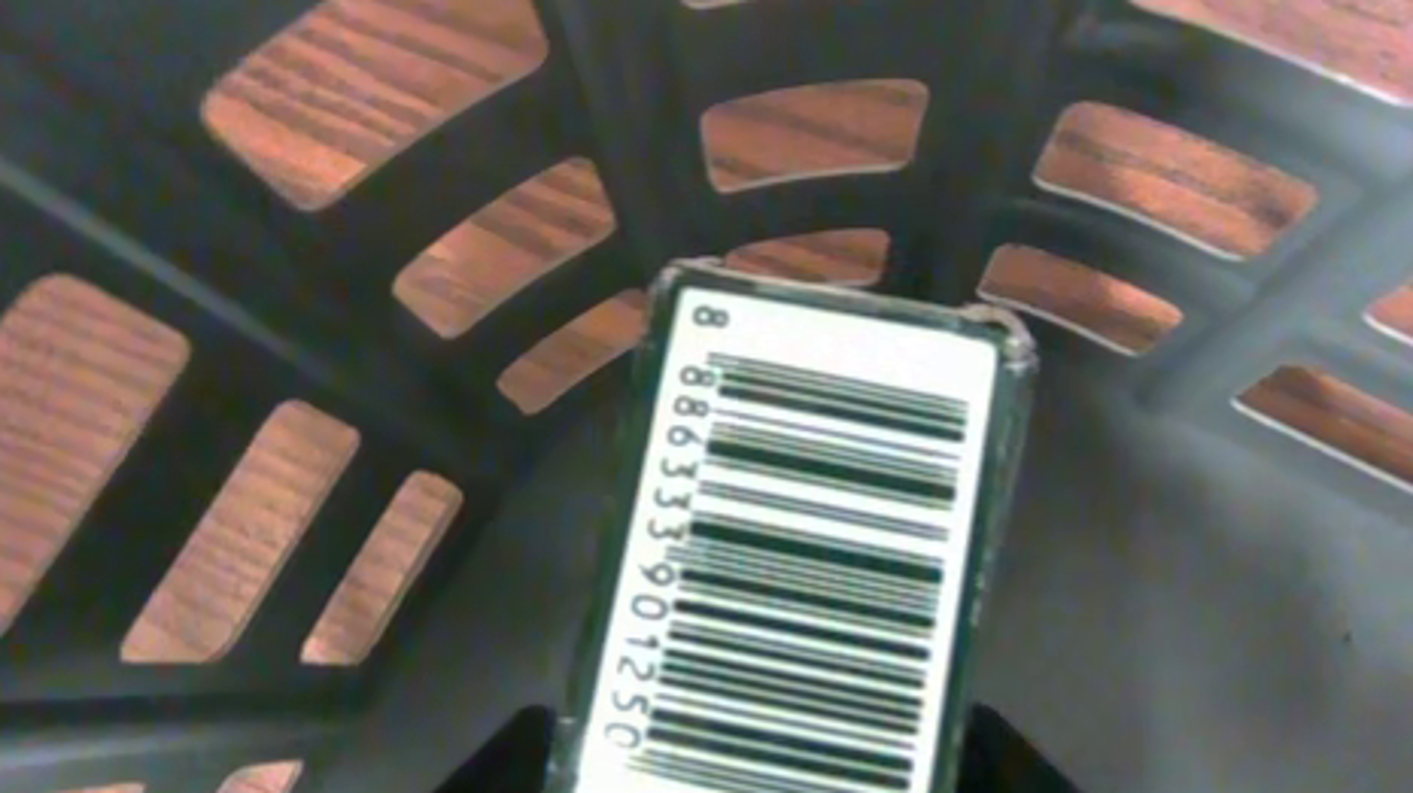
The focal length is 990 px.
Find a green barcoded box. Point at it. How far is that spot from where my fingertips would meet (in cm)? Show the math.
Where the fingertips would meet: at (736, 763), depth ≈ 9.5 cm
Green barcoded box: at (800, 597), depth ≈ 5.9 cm
Ahead = object depth - fingertip depth = 5.9 - 9.5 = -3.6 cm
Right of the fingertips ≈ 0.4 cm
Down from the fingertips ≈ -2.3 cm
Total distance = √(ahead² + right² + down²) = √((-3.6)² + 0.4² + (-2.3)²) = 4.3 cm
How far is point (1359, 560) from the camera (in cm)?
11.2
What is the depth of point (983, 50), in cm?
7.0
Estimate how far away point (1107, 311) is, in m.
0.102
